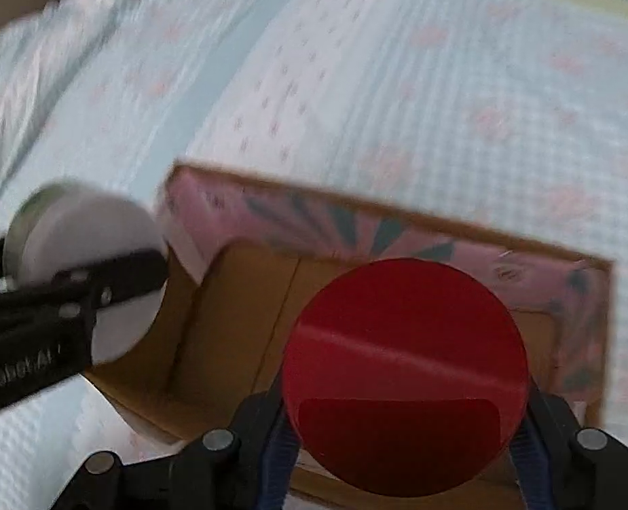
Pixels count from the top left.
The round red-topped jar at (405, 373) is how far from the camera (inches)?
2.9

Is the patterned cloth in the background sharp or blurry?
Blurry

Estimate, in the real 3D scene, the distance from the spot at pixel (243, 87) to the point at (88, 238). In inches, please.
14.6

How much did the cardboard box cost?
Can't tell from the photo

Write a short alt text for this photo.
A gripper holds a round red object above an open cardboard box on a patterned cloth.

